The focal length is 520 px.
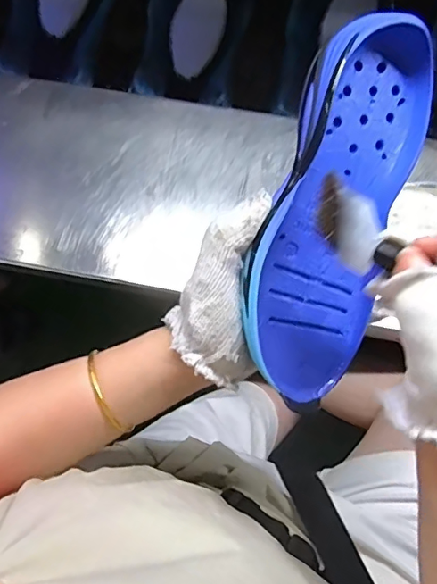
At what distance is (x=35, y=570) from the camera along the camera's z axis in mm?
215

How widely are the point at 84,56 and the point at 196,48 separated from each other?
0.158 meters

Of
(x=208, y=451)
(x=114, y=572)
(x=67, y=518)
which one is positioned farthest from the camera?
(x=208, y=451)

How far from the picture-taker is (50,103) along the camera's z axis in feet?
2.151

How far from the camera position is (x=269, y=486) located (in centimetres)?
47.0

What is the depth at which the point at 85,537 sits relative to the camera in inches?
9.35

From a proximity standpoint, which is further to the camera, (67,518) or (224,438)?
(224,438)

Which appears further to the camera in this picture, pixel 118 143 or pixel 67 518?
pixel 118 143

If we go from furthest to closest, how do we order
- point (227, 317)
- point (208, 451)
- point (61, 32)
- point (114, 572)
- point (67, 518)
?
point (61, 32), point (208, 451), point (227, 317), point (67, 518), point (114, 572)

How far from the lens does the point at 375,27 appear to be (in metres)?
0.295

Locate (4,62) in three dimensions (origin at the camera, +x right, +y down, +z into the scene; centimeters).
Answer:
(-28.8, -30.7, 71.6)

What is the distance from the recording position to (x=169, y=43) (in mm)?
701

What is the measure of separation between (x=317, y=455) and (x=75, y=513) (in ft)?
1.433

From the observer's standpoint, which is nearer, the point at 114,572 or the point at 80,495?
the point at 114,572

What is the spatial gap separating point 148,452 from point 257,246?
0.787ft

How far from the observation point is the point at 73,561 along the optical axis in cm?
22.3

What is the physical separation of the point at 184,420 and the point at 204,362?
1.028ft

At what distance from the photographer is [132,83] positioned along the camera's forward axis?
707 mm

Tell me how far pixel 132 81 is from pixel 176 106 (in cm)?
10.1

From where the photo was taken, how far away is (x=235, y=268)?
0.320 m

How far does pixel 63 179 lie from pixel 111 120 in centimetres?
9.4

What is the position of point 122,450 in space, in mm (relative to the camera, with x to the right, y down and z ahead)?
(-85, 140, 459)

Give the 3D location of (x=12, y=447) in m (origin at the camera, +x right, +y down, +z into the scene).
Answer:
(-0.129, 0.098, 0.328)
